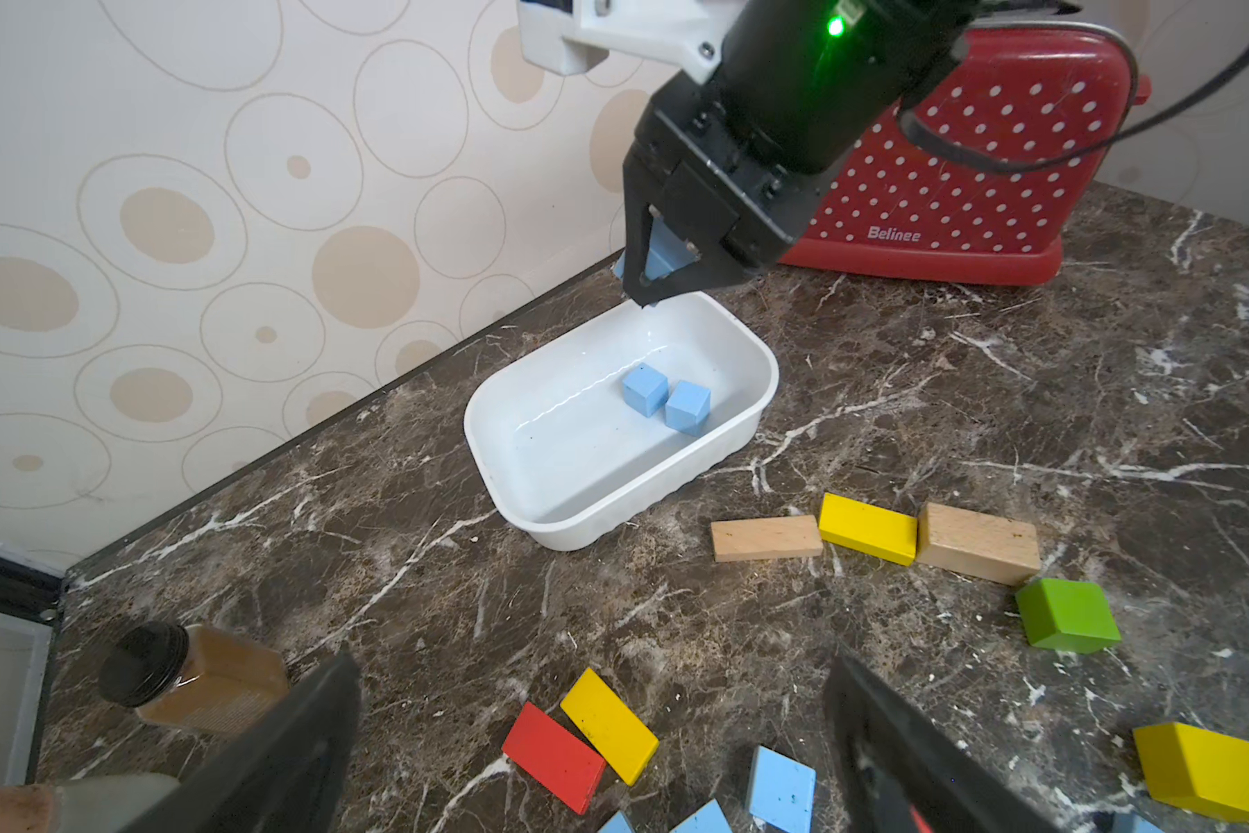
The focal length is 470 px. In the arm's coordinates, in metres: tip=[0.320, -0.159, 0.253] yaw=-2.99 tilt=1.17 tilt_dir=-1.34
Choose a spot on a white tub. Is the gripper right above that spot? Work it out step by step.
White tub: pixel (576, 461)
Spot straight below the gripper: (672, 776)
Gap right in the picture ≈ -0.061 m
Gap up in the picture ≈ 0.218 m
Picture right, in the arm's axes = (cos(yaw), sin(yaw)) = (cos(-2.99), sin(-2.99)) = (-0.989, -0.151)
Picture up, in the arm's axes = (-sin(yaw), cos(yaw)) = (0.151, -0.989)
Move = gap right * picture right + gap up * picture up = -0.061 * (-0.989, -0.151) + 0.218 * (0.151, -0.989) = (0.093, -0.206) m
Goal = tip + move = (0.320, -0.159) + (0.093, -0.206) = (0.413, -0.365) m
Distance to move = sqrt(0.093^2 + (-0.206)^2) = 0.226 m
Lined up (within 0.02 m)? 0.226 >= 0.02, so no
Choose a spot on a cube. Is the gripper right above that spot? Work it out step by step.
Cube: pixel (1066, 611)
Spot straight below the gripper: (672, 776)
Gap right in the picture ≈ 0.234 m
Gap up in the picture ≈ 0.064 m
Picture right, in the arm's axes = (cos(yaw), sin(yaw)) = (cos(-2.99), sin(-2.99)) = (-0.989, -0.151)
Picture up, in the arm's axes = (-sin(yaw), cos(yaw)) = (0.151, -0.989)
Move = gap right * picture right + gap up * picture up = 0.234 * (-0.989, -0.151) + 0.064 * (0.151, -0.989) = (-0.222, -0.099) m
Goal = tip + move = (0.320, -0.159) + (-0.222, -0.099) = (0.098, -0.258) m
Distance to move = sqrt((-0.222)^2 + (-0.099)^2) = 0.243 m
Lined up (within 0.02 m)? 0.243 >= 0.02, so no
